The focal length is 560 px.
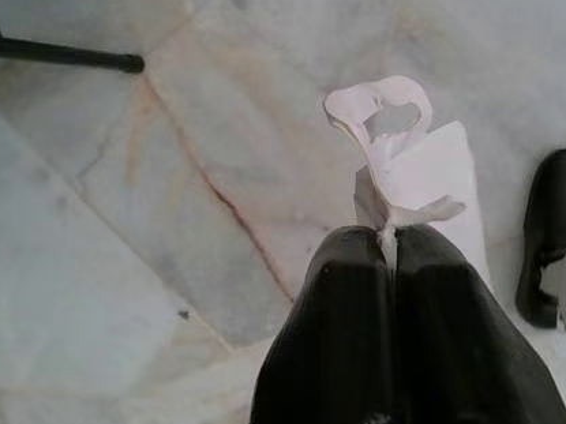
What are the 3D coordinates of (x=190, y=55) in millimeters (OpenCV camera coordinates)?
(-116, -199, 712)

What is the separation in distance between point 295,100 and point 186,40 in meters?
0.16

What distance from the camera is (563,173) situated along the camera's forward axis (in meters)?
0.56

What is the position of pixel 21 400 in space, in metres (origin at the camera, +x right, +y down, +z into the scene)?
(-0.366, 0.264, 0.827)

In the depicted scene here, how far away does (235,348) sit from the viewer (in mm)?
718

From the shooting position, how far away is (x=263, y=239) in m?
0.70

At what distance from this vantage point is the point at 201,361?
2.406 ft

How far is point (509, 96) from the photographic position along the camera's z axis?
600 millimetres

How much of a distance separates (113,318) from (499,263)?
50.1 cm

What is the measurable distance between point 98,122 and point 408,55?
0.41m

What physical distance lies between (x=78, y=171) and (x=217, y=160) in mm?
202

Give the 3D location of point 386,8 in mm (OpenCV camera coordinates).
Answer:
(120, -237, 633)

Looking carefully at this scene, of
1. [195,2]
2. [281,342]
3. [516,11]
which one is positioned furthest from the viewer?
[195,2]

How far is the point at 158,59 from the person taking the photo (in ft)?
2.38

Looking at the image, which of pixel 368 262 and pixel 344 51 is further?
pixel 344 51

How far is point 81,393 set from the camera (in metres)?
0.79

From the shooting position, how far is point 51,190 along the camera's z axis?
0.79 meters

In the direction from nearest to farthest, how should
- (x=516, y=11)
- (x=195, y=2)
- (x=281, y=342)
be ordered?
1. (x=281, y=342)
2. (x=516, y=11)
3. (x=195, y=2)

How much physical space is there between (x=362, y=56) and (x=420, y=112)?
565mm

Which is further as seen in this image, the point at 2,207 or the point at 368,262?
the point at 2,207

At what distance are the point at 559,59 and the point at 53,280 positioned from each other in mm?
703

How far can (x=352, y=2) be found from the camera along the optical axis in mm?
645

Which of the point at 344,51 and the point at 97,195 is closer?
the point at 344,51
